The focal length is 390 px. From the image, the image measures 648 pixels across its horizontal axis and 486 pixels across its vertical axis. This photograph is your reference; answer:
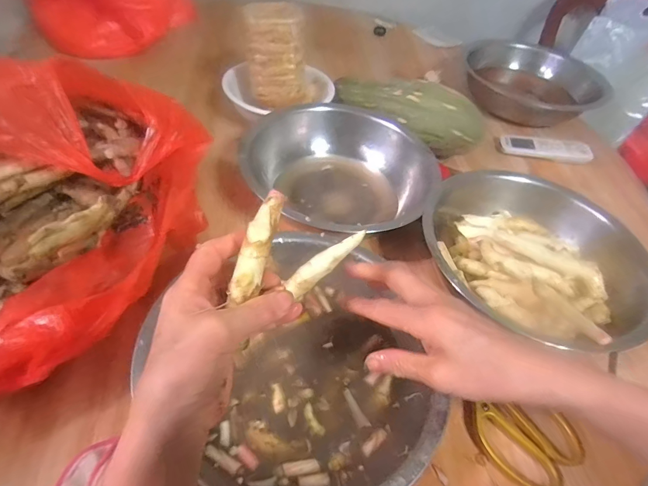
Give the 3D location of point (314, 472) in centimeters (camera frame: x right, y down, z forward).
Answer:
(-0.9, 20.2, 33.1)

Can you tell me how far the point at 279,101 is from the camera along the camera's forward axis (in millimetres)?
675

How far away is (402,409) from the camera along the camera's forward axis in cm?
37.5

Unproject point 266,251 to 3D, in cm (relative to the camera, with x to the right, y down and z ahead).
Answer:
(-4.3, 0.7, 28.5)

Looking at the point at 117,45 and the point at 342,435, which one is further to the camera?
the point at 117,45

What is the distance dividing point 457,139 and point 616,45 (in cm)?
66.7

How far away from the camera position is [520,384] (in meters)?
0.271

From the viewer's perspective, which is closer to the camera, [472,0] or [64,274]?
[64,274]

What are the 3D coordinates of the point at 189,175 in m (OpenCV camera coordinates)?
(-0.170, -0.084, 0.484)

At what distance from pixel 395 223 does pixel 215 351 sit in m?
0.318

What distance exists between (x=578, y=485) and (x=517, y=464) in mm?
57

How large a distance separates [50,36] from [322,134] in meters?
0.609

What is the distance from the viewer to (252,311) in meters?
0.259

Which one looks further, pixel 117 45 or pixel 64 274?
pixel 117 45

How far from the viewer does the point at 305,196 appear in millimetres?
579

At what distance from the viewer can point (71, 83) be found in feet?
1.291

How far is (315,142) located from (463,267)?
0.284 m

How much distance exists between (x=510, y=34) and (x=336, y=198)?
0.829 meters

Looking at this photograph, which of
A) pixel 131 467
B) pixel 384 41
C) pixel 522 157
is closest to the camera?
pixel 131 467

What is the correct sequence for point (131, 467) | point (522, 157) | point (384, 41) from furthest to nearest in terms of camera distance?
point (384, 41) → point (522, 157) → point (131, 467)

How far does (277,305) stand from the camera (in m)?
0.274

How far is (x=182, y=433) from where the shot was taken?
0.751 ft

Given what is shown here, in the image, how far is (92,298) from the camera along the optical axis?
1.105 feet
